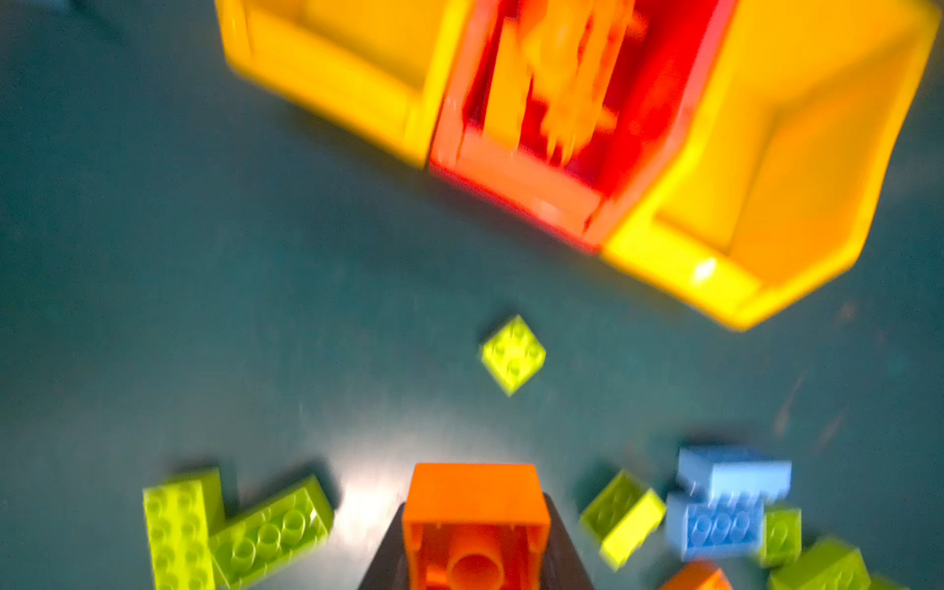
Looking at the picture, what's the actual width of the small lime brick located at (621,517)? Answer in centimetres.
4.8 centimetres
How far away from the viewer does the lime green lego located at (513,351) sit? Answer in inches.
8.6 inches
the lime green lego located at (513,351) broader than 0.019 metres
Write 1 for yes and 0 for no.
1
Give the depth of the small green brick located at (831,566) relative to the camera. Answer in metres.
0.255 metres
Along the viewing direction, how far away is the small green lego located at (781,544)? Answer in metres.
0.250 metres
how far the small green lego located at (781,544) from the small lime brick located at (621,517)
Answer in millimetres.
141 millimetres
